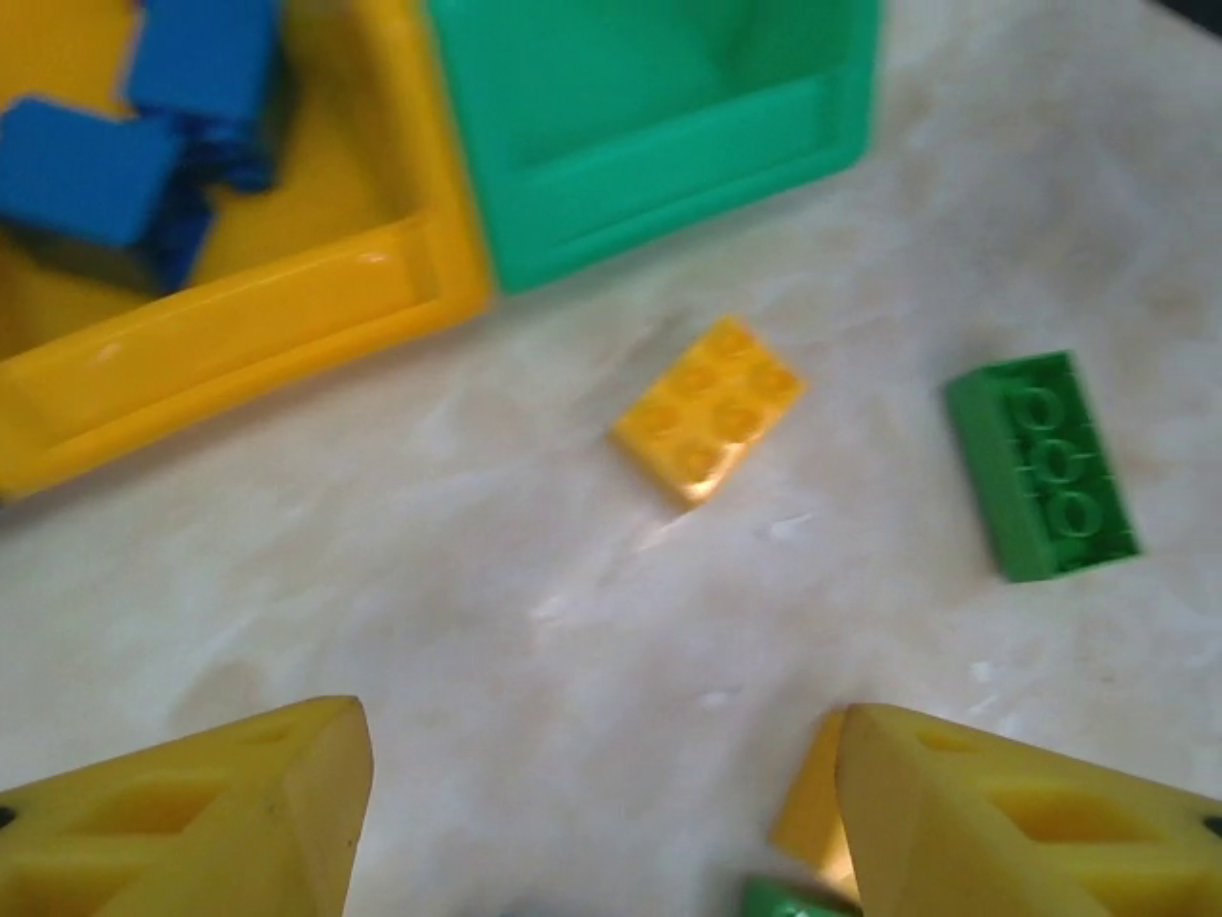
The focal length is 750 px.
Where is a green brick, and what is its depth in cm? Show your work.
Pixel: (1045, 465)
Edges: (1003, 361), (1073, 571)
Apparent size = sqrt((1073 - 1003)^2 + (571 - 361)^2) = 221 px
True size: about 6.3 cm
Depth = focal length * true size / apparent size = 750 * 6.3 / 221 = 21.4 cm
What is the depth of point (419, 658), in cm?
19.6
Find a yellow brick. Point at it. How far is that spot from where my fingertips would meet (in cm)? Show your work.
Where the fingertips would meet: pixel (604, 739), depth: about 9.4 cm
Yellow brick: pixel (707, 405), depth: about 20.4 cm
Forward = object depth - fingertip depth = 20.4 - 9.4 = 11.0 cm
Right of the fingertips: about 2.9 cm
Down from the fingertips: about -5.0 cm
Distance = sqrt(forward^2 + right^2 + down^2) = sqrt(11.0^2 + 2.9^2 + (-5.0)^2) = 12.4 cm
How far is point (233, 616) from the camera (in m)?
0.191
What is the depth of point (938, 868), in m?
0.068
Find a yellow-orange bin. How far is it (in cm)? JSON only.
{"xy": [231, 325], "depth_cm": 16.7}
